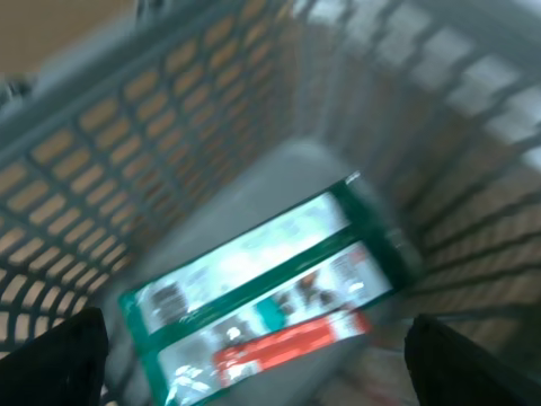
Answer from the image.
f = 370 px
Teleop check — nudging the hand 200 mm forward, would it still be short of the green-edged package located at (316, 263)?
Yes.
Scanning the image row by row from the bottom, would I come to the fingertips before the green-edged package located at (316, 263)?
Yes.
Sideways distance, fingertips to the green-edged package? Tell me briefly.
Something like 62 mm to the right.
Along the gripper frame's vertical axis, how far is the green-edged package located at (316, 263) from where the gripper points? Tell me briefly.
Move 167 mm down.
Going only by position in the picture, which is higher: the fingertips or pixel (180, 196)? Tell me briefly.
Pixel (180, 196) is higher in the picture.
